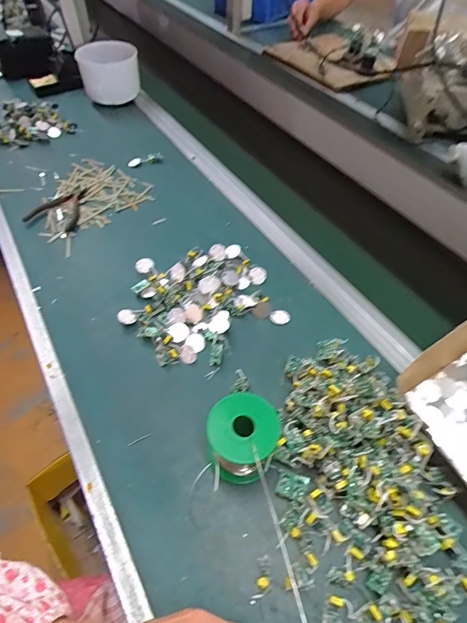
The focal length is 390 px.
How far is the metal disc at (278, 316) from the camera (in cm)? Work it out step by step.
Edge pixels: (269, 317), (290, 317)
Real span parallel to the image plane ≈ 3.0 cm
Apparent span = 290 − 269 = 21 px
Distance from the camera = focal length × real span ÷ apparent span = 390 × 3.0 ÷ 21 = 55.7 cm
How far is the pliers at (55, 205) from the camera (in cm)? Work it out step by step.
Edge pixels: (21, 220), (85, 194)
Real span parallel to the image plane ≈ 11.9 cm
Apparent span = √((85 − 21)² + (220 − 194)²) = 69 px
Distance from the camera = focal length × real span ÷ apparent span = 390 × 11.9 ÷ 69 = 67.3 cm
